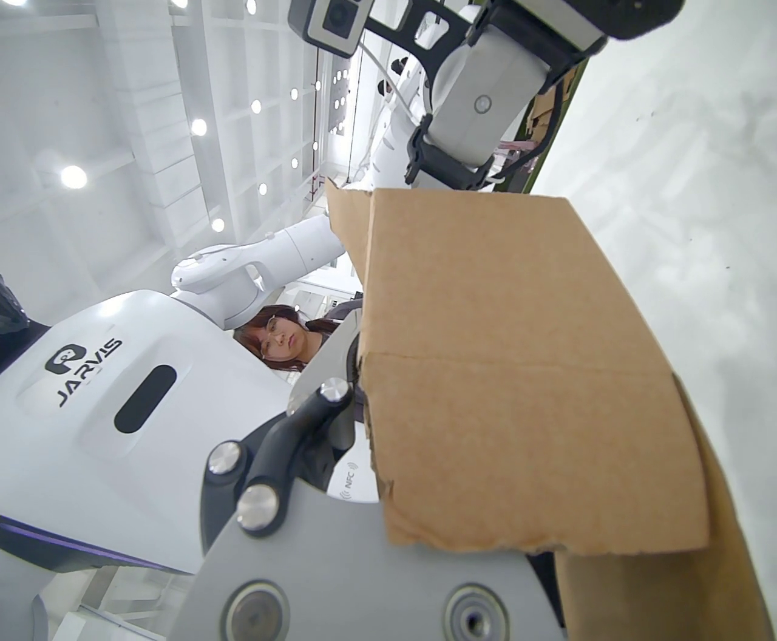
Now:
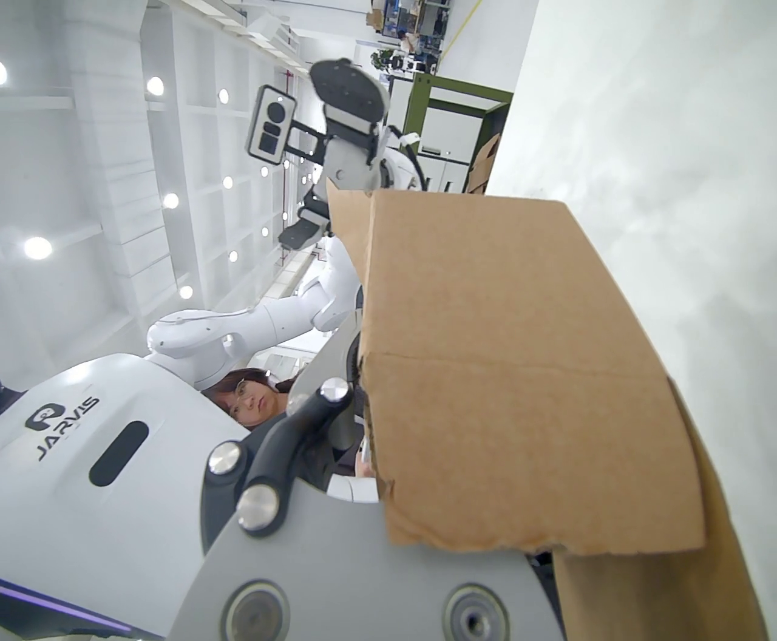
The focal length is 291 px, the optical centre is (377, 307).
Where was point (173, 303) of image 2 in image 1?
[206, 236]
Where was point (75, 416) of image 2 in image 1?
[97, 359]
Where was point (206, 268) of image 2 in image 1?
[236, 201]
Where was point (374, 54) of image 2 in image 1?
out of view
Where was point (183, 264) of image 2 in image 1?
[213, 196]
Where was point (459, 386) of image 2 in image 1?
moved
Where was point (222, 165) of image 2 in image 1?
[250, 87]
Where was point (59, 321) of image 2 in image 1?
[101, 249]
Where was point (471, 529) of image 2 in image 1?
on the gripper
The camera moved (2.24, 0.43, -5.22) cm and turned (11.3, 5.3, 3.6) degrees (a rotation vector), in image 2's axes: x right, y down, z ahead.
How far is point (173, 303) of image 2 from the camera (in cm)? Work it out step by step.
In image 1: (206, 236)
Lens distortion: small
Corrected for the turn = (206, 236) rotated by (-11.3, -5.3, -3.6) degrees = (170, 304)
Disparity in x = 170 - 173 = -3 px, too small to triangulate
Depth by eye ≈ 446.4 cm
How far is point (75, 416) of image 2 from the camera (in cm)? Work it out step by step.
In image 1: (97, 359)
Lens distortion: too large to triangulate
Depth by eye ≈ 26.8 cm
